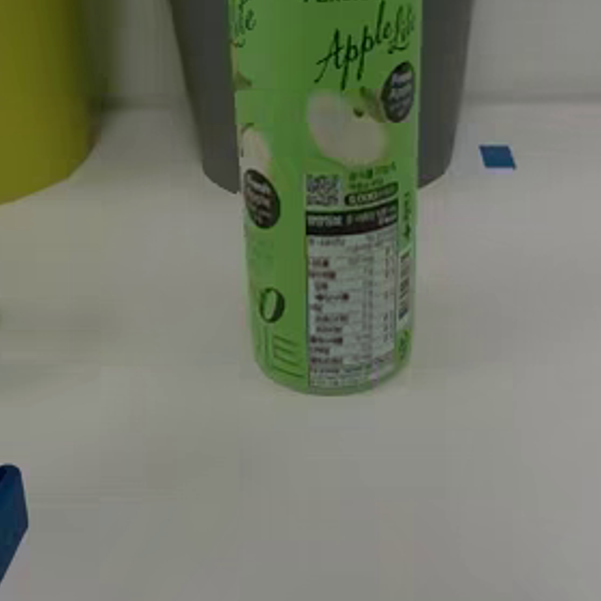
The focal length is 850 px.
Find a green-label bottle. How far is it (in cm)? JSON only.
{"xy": [324, 3], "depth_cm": 25.4}
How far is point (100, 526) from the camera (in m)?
0.27
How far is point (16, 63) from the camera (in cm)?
46.1
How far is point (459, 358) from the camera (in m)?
0.35
